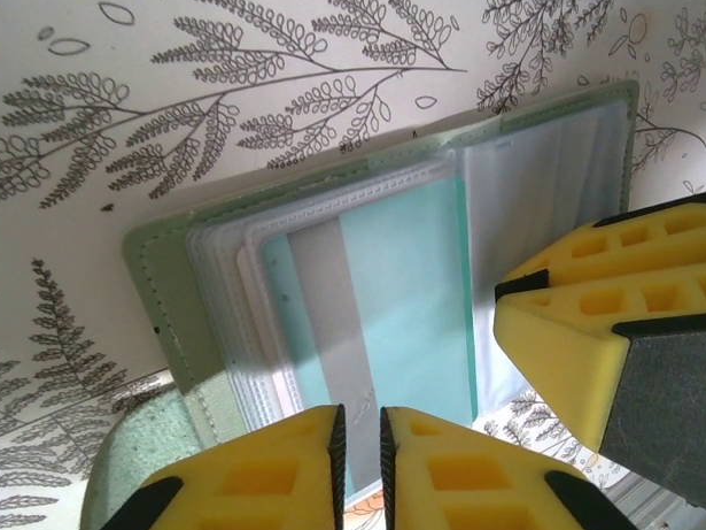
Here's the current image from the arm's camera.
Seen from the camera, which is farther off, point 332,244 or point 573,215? The more distant is point 573,215.
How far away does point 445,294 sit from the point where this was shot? Approximately 5.1 inches.
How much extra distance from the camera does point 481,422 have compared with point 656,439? It's 2.8 inches deeper.
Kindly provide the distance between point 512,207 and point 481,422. 3.5 inches or so.
